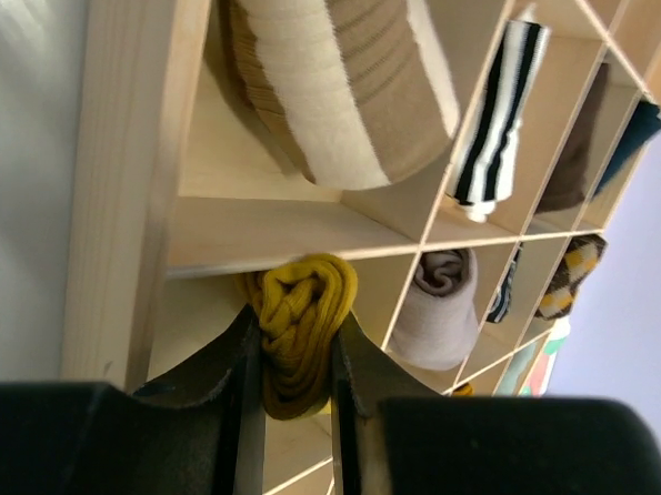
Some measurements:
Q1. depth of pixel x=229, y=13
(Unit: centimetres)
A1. approx. 12.8 centimetres

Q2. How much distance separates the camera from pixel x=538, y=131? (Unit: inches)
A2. approx. 9.5 inches

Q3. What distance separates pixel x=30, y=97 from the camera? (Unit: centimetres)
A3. approx. 10.6 centimetres

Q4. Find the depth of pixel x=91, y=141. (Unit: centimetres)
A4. approx. 10.8 centimetres

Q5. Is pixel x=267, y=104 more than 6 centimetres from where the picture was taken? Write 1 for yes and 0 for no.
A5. 1

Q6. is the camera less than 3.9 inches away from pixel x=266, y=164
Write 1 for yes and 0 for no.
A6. 0

